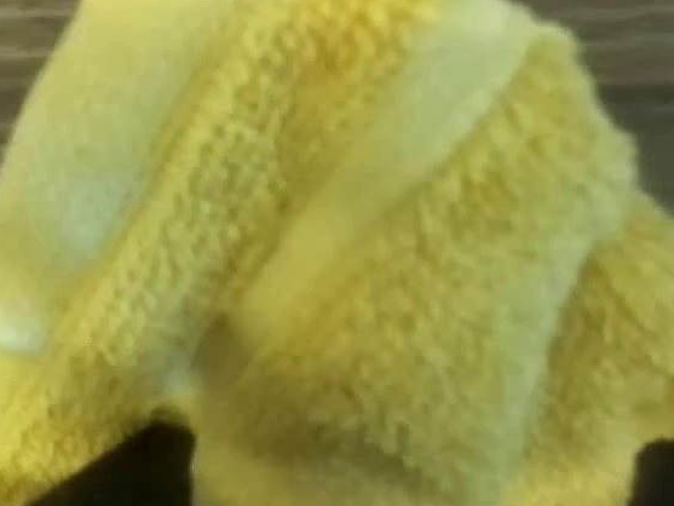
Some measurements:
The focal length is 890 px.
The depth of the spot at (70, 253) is 4.7 in.
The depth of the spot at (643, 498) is 5.2 in.
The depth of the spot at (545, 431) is 5.2 in.
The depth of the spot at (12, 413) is 4.8 in.
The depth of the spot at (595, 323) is 5.0 in.
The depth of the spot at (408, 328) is 4.8 in.
